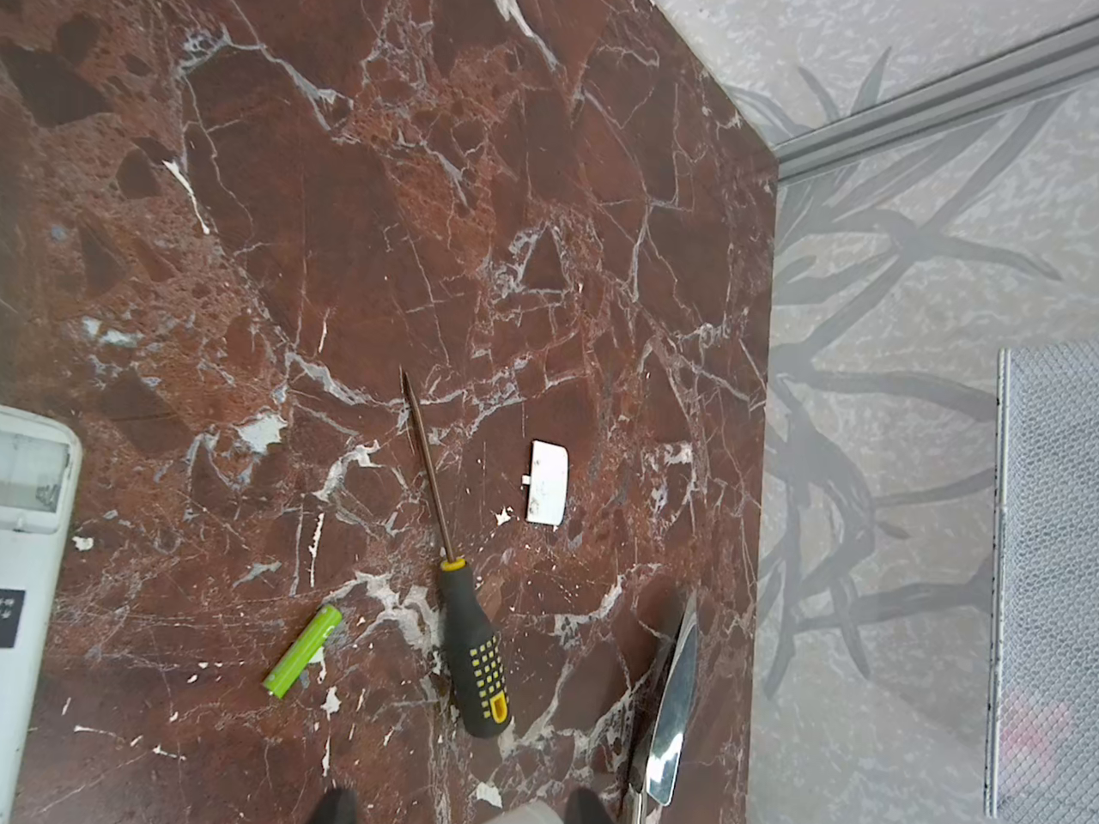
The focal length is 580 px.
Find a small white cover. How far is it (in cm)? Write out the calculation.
Location: (549, 481)
Endpoints: (540, 524), (549, 443)
Size in the image = √((549 - 540)² + (524 - 443)²) = 81 px
True size ≈ 5.0 cm
Depth = focal length · true size / size in the image = 580 · 5.0 / 81 = 35.8 cm
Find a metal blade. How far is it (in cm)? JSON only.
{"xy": [670, 711], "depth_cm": 47.0}
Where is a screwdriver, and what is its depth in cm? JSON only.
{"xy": [472, 668], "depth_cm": 30.9}
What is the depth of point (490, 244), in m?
0.344
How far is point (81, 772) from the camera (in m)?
0.209
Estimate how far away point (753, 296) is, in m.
0.604
